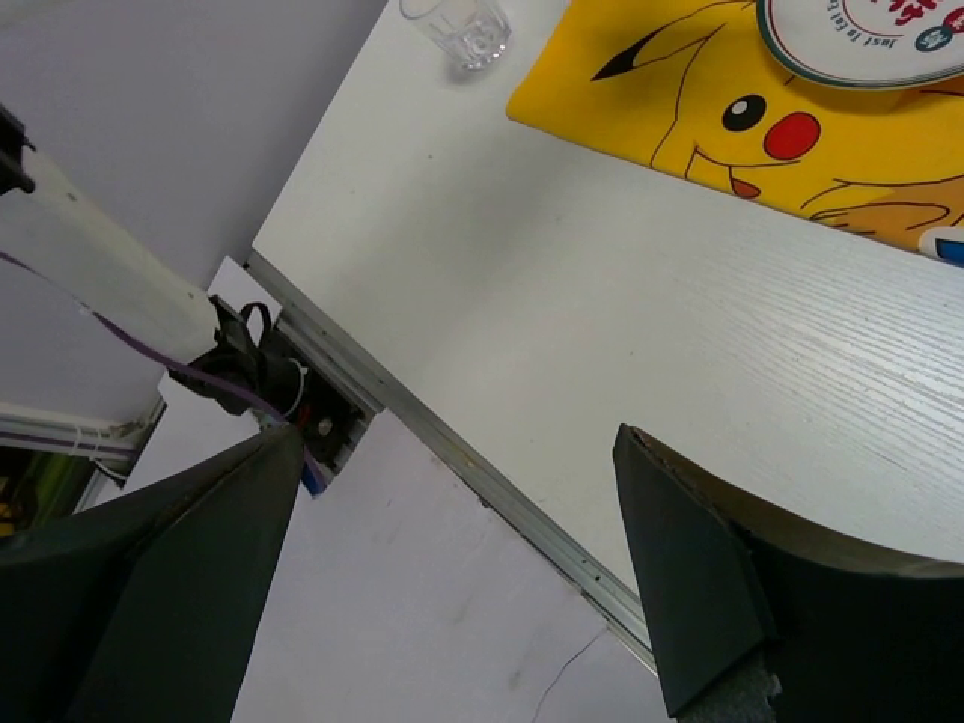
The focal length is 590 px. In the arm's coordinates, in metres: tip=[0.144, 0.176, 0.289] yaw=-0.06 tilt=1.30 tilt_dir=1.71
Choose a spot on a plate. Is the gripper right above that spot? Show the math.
Plate: at (845, 44)
Spot straight below the gripper: (738, 525)
Offset right in the image ≈ 0.115 m
Offset up in the image ≈ 0.307 m
Image right, in the arm's axes = (cos(yaw), sin(yaw)) = (cos(-0.06), sin(-0.06)) = (0.998, -0.060)
Image up, in the arm's axes = (-sin(yaw), cos(yaw)) = (0.060, 0.998)
Move = offset right * image right + offset up * image up = 0.115 * (0.998, -0.060) + 0.307 * (0.060, 0.998) = (0.133, 0.299) m
Target = tip + move = (0.144, 0.176) + (0.133, 0.299) = (0.277, 0.475) m
Distance to move = sqrt(0.133^2 + 0.299^2) = 0.327 m
Lined up (within 0.02 m)? 0.327 >= 0.02, so no
